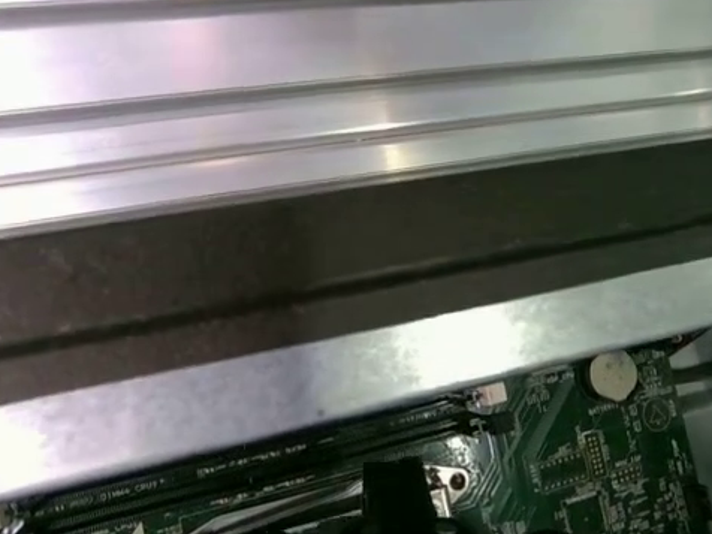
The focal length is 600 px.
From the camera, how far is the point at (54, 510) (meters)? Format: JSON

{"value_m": 0.17}

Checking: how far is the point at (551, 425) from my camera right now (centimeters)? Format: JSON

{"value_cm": 21}

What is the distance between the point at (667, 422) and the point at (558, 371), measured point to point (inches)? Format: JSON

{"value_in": 2}

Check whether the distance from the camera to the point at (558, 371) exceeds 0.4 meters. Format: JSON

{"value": false}

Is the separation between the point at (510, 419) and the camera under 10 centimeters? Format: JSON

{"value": false}

